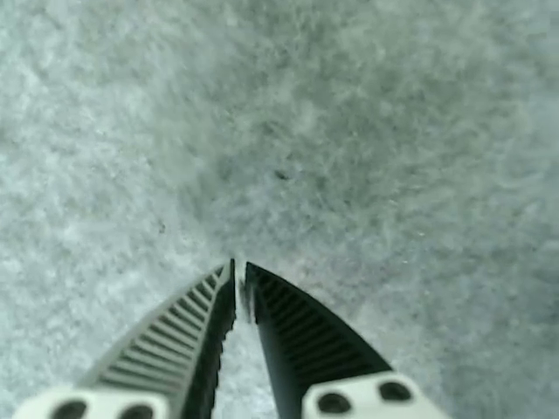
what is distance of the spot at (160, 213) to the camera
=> about 0.125 m
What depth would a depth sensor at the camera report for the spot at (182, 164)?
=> about 0.120 m
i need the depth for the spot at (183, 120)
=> about 0.115 m
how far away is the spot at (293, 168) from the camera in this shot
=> about 0.120 m
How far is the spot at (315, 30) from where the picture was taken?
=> about 0.107 m
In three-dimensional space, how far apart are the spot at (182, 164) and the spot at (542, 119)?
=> about 0.106 m
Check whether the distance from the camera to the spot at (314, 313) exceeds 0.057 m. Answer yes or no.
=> yes
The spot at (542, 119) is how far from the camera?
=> about 0.114 m
